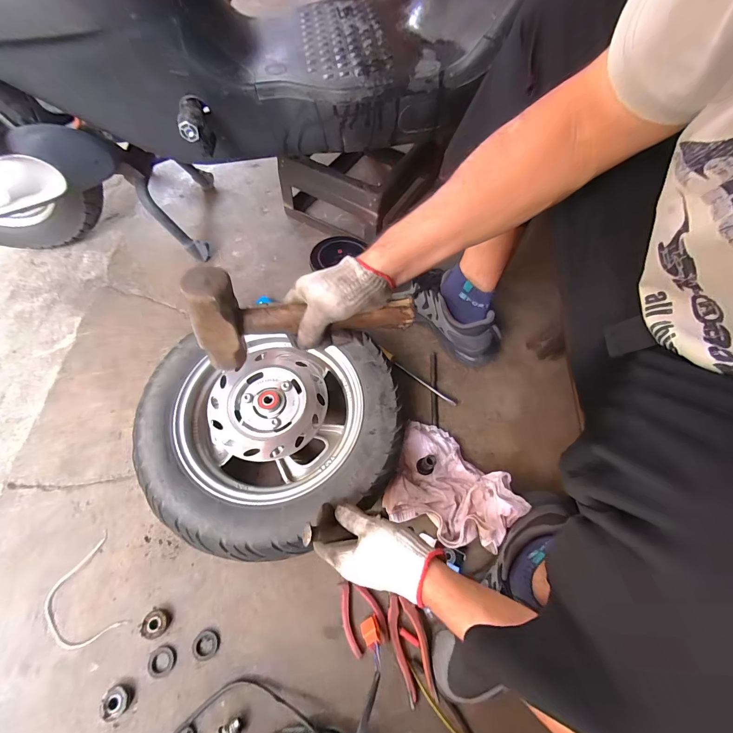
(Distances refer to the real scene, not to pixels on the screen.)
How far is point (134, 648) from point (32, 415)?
0.43 meters

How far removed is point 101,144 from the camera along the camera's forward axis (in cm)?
54.8

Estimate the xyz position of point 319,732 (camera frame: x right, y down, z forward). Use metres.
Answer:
(-0.056, 0.437, 0.406)

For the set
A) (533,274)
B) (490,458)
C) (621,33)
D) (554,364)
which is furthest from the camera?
(533,274)

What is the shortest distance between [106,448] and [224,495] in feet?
0.89

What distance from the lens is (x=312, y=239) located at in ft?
2.75

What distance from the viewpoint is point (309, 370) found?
1.702ft

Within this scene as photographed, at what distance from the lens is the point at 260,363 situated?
1.688 ft

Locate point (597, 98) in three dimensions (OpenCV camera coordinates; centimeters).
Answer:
(18.6, -21.6, 27.4)

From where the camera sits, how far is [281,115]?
53.5cm

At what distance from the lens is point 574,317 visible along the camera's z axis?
1.456ft

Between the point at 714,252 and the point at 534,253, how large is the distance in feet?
2.00

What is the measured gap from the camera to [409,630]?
1.513 ft

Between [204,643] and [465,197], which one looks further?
[204,643]

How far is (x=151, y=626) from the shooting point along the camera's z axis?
0.45 meters

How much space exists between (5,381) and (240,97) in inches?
26.44

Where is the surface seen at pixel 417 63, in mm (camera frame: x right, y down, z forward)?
(75, -442, 496)

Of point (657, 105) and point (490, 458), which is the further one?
point (490, 458)

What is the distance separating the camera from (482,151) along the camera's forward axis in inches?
12.85

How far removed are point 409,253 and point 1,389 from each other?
31.50 inches

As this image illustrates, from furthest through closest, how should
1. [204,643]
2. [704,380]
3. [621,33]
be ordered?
[204,643] > [621,33] > [704,380]

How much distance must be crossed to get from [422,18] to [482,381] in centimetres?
60.9
